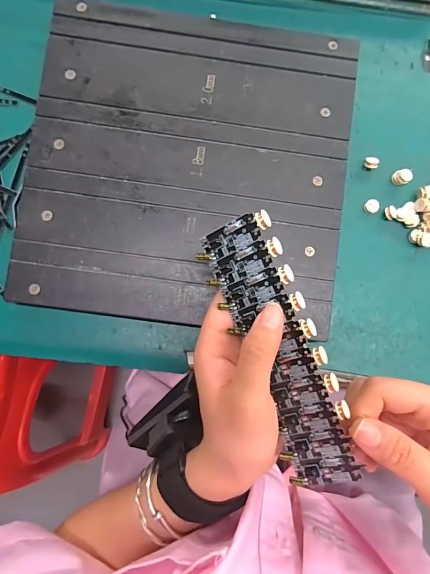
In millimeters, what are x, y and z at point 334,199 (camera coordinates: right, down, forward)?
(88, -63, 251)

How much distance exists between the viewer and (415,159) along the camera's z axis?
0.269m

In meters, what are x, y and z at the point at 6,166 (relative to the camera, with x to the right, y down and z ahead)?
(-0.156, -0.090, 0.268)

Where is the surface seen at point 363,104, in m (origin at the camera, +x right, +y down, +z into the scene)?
(0.119, -0.144, 0.275)

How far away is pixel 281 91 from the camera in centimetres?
26.0

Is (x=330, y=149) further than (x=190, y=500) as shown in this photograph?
Yes

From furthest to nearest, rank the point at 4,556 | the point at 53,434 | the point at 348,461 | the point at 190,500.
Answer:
the point at 53,434
the point at 4,556
the point at 190,500
the point at 348,461

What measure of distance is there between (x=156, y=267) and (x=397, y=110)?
22.9cm

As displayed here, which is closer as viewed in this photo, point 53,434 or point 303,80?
point 303,80

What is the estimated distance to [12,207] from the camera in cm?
26.1

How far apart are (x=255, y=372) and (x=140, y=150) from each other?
180 millimetres

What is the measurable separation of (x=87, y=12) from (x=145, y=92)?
0.076 m

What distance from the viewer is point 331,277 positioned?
0.244m

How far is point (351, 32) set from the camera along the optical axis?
28.0 centimetres

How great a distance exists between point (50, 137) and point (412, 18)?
0.988 feet

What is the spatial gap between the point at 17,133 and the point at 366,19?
0.289m

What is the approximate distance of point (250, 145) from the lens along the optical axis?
25.4 cm

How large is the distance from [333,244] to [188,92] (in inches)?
6.05

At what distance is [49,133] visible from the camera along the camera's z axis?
0.257m

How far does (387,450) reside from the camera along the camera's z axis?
163 millimetres

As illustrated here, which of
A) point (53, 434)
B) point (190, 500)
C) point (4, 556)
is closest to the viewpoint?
point (190, 500)

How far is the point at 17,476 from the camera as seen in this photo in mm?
577

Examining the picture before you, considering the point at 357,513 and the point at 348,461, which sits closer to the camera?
the point at 348,461
